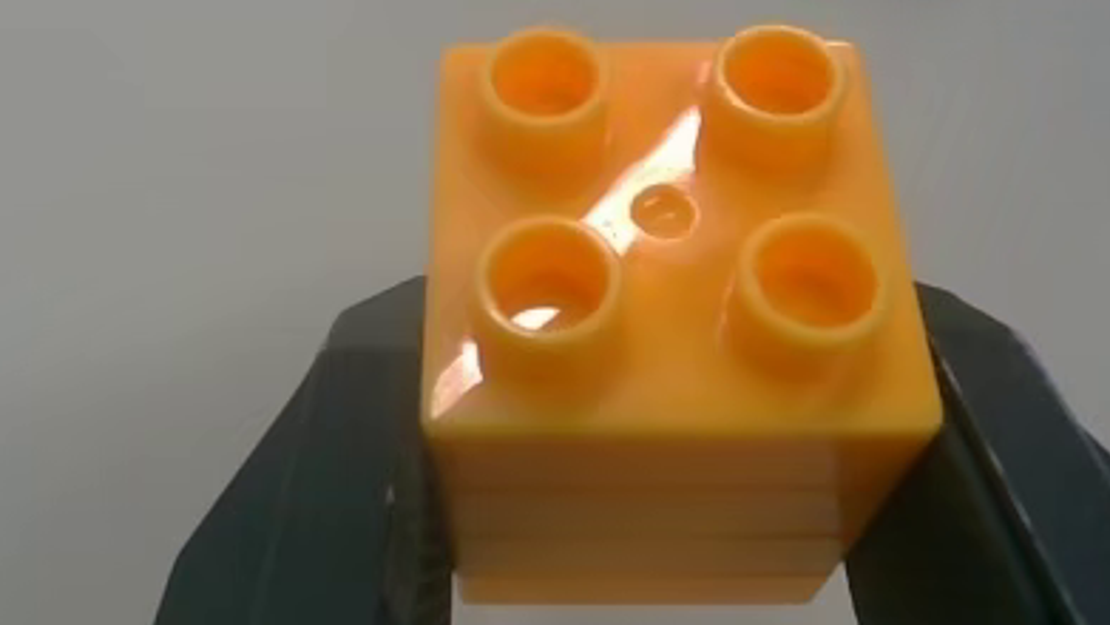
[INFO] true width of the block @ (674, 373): 3 cm
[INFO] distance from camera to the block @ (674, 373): 7 cm
